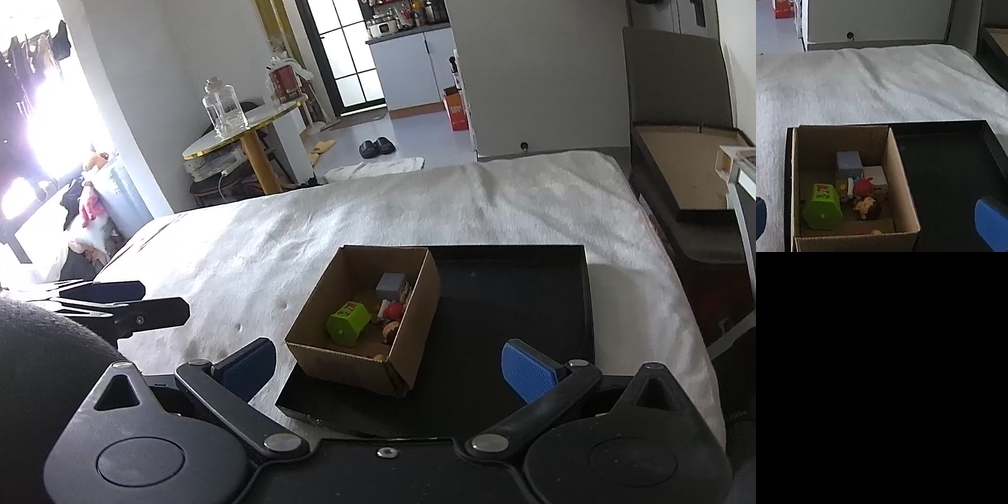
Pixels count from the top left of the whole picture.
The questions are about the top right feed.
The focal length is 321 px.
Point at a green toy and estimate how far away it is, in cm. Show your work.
Position in the image: (822, 212)
Opposite edges: (822, 183), (822, 229)
Span in the image = 229 - 183 = 46 px
True span ≈ 6.3 cm
Distance = focal length × true span / span in the image = 321 × 6.3 / 46 = 44.0 cm
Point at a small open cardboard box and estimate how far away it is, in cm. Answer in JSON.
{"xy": [841, 249], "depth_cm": 34.5}
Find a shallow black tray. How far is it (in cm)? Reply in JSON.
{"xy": [962, 172], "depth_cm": 53.9}
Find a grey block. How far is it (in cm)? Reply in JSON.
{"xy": [849, 161], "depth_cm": 46.9}
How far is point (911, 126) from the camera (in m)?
0.58
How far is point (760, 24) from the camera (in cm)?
206.5
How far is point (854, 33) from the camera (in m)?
1.76
